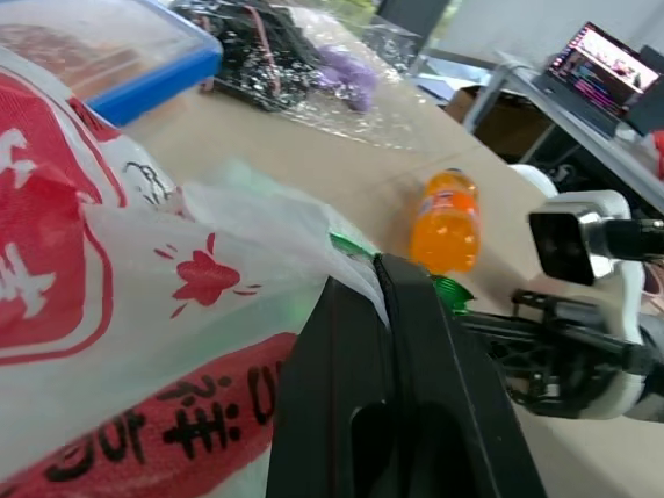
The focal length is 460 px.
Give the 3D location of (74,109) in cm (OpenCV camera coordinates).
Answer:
(-9.2, -5.0, 16.1)

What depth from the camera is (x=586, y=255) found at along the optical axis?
24.9cm

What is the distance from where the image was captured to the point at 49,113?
0.15 m

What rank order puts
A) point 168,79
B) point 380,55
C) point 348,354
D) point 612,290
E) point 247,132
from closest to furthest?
point 348,354, point 612,290, point 168,79, point 247,132, point 380,55

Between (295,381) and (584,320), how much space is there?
234 mm

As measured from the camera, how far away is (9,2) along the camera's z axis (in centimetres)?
30.2

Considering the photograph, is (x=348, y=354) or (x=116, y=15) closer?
(x=348, y=354)

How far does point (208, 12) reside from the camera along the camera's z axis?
1.451ft

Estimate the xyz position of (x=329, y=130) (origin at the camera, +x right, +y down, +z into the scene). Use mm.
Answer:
(-4, -133, 511)

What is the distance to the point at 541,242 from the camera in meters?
0.28

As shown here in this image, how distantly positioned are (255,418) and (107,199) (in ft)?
0.32

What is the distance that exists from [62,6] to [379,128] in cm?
34.8

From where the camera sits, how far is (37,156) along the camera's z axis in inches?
5.65

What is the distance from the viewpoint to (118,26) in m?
0.35

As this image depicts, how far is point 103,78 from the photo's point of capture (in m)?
0.29

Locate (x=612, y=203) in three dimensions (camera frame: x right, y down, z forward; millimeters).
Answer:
(161, -26, 263)

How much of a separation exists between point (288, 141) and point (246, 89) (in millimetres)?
65

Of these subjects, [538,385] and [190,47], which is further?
[190,47]

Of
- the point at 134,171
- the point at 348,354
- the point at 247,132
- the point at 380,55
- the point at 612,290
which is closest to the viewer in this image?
the point at 348,354

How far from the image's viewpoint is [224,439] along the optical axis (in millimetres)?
82

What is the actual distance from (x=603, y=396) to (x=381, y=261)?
225mm

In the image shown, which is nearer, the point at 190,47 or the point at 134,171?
the point at 134,171

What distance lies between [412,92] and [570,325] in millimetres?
551
